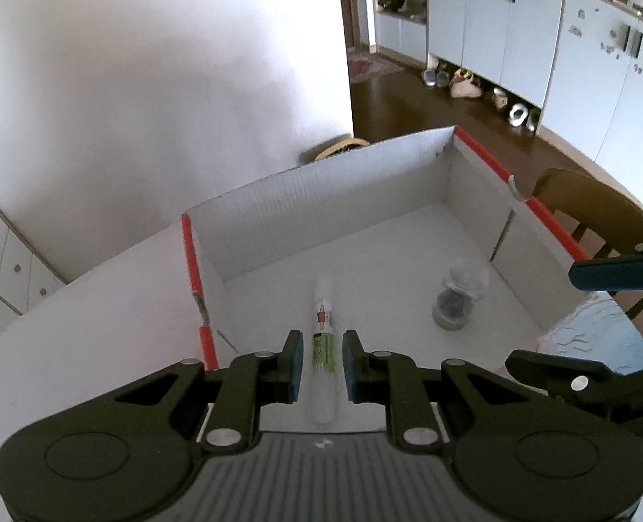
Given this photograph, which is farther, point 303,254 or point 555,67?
point 555,67

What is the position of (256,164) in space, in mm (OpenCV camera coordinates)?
(-226, -333, 1119)

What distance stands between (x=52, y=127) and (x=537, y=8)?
204.4 centimetres

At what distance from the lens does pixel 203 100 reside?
0.857 metres

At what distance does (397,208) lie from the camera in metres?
0.349

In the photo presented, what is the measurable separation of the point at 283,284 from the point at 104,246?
0.973 metres

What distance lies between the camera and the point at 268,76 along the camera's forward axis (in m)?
0.903

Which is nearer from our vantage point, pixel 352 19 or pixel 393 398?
pixel 393 398

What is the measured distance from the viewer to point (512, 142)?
5.055 ft

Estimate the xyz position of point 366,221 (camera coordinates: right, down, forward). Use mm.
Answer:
(47, -41, 348)

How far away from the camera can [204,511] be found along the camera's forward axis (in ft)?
0.125

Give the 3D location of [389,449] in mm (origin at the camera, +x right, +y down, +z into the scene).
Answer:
(12, 34, 54)

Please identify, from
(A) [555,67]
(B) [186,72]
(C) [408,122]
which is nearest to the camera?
(B) [186,72]

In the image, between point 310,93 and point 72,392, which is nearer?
point 72,392

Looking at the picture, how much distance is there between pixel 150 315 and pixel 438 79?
2.260 meters

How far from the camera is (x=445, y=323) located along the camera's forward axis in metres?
0.275

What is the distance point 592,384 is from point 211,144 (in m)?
1.075

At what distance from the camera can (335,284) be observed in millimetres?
323

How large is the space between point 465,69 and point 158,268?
7.101 feet

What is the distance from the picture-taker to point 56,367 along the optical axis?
298 millimetres

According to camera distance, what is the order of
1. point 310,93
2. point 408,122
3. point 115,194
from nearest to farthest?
point 115,194 → point 310,93 → point 408,122

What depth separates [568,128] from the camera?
132.2cm

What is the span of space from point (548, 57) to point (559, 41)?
117mm
